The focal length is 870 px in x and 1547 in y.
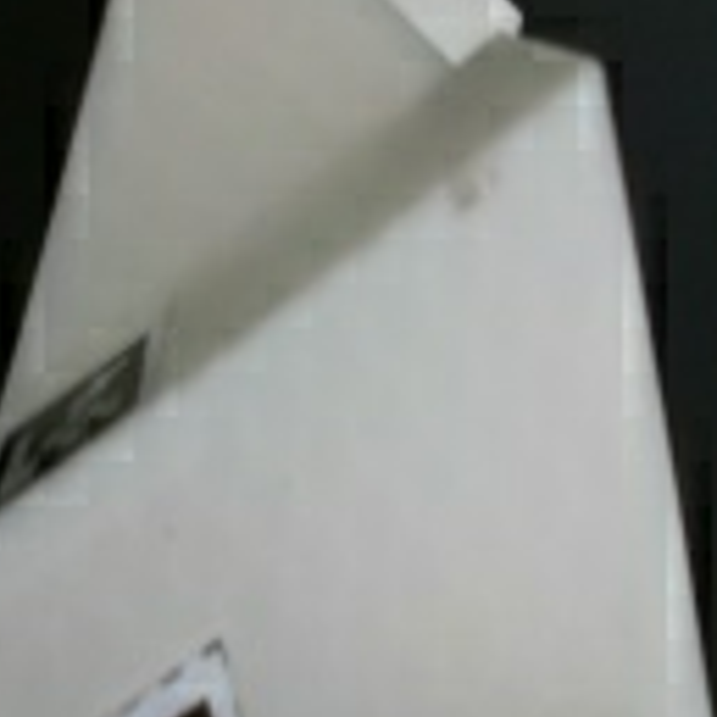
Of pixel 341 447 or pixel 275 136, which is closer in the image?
pixel 341 447

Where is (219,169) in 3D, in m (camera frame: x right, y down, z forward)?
(-0.018, -0.014, 0.115)

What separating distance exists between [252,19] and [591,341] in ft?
0.164

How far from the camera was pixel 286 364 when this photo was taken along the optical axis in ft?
0.283

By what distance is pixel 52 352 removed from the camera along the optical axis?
115 millimetres

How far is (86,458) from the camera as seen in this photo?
0.086 meters

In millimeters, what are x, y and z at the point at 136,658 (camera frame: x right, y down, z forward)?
(-23, 17, 88)

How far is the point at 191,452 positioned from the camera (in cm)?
8.6

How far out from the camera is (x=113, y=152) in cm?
11.4

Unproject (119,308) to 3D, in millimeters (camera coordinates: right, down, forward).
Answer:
(-32, -4, 115)

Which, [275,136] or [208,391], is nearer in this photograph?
[208,391]

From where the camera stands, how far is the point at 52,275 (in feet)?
0.376

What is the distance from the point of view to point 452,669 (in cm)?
9.3

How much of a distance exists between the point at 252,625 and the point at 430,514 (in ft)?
0.063

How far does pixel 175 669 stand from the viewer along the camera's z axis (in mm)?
89

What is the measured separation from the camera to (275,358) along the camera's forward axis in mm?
86

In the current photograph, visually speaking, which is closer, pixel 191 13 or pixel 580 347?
pixel 580 347

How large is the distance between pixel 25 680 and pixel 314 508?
32 millimetres

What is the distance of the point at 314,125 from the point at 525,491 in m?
0.042
